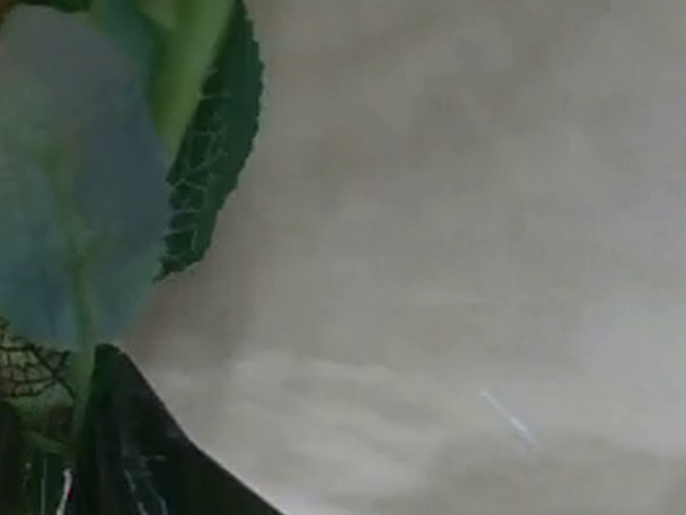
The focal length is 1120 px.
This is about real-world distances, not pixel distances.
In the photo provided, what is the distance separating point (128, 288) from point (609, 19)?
6.2 centimetres

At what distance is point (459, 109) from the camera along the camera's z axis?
140 millimetres

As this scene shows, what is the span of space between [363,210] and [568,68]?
2.9 centimetres

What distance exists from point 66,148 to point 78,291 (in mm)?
15

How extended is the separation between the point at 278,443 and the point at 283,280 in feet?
0.08

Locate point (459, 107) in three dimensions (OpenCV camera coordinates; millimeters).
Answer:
(13, -18, 140)

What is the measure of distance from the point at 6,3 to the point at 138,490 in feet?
0.17

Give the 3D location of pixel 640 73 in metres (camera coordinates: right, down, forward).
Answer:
(0.032, -0.021, 0.138)

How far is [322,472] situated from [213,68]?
6.2cm

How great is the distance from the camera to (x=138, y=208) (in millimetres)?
116

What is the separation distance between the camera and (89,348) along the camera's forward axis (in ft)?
0.39

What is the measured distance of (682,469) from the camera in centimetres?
15.3

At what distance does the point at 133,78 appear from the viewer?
11.4 centimetres

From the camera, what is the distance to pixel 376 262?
5.81 inches

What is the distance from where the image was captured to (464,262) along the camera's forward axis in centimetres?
14.7

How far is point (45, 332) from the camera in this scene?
0.380ft

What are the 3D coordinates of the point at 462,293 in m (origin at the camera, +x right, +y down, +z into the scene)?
(0.014, 0.004, 0.148)

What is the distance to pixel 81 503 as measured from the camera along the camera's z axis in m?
0.13
